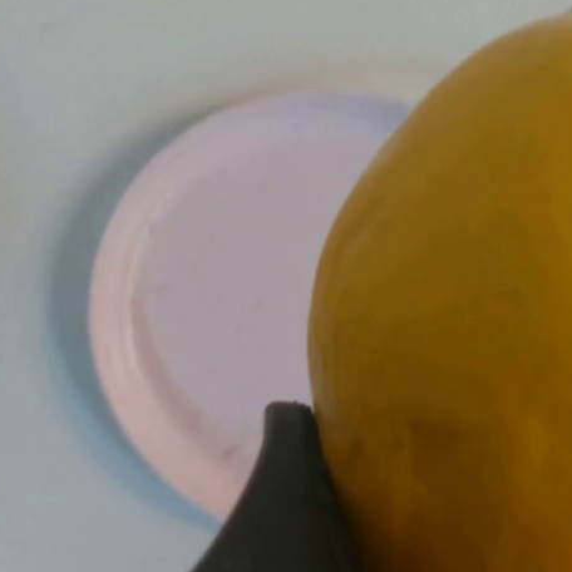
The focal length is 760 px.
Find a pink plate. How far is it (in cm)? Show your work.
Position in the image: (190, 317)
Edge pixels: (154, 470), (281, 94)
Size in pixels = √((281 - 154)² + (470 - 94)²) = 397 px
Actual size ≈ 16.1 cm
Distance = focal length · actual size / size in pixels = 760 · 16.1 / 397 = 30.8 cm
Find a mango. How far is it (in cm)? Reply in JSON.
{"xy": [479, 317], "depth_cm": 7.8}
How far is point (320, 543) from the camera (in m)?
0.074
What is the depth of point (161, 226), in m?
0.319
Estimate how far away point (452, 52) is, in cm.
30.8
